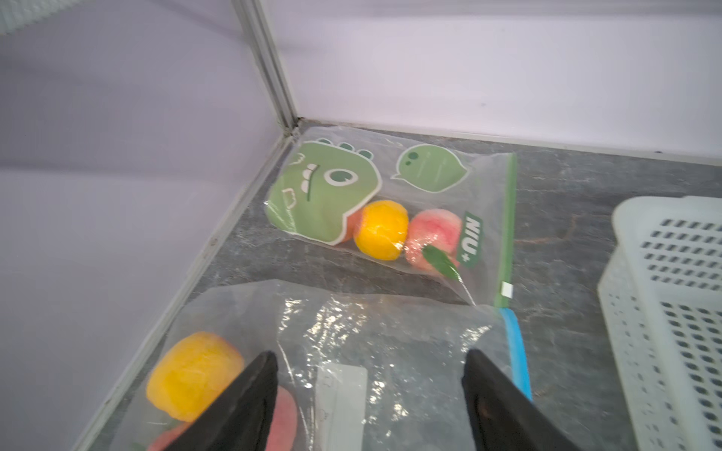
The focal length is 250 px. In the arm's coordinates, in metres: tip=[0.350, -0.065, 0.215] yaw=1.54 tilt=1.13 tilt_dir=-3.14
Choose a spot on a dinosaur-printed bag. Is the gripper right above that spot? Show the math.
Dinosaur-printed bag: at (404, 202)
Where the gripper would land: (380, 406)
Offset right in the image ≈ 0.041 m
Offset up in the image ≈ 0.195 m
Image right, in the arm's axes = (cos(yaw), sin(yaw)) = (cos(1.54), sin(1.54)) = (0.031, 1.000)
Image up, in the arm's axes = (-sin(yaw), cos(yaw)) = (-1.000, 0.031)
Move = offset right * image right + offset up * image up = 0.041 * (0.031, 1.000) + 0.195 * (-1.000, 0.031) = (-0.194, 0.047) m
Goal = tip + move = (0.350, -0.065) + (-0.194, 0.047) = (0.156, -0.018) m
Distance to move = sqrt((-0.194)^2 + 0.047^2) = 0.200 m
Lined up (within 0.02 m)? 0.200 >= 0.02, so no
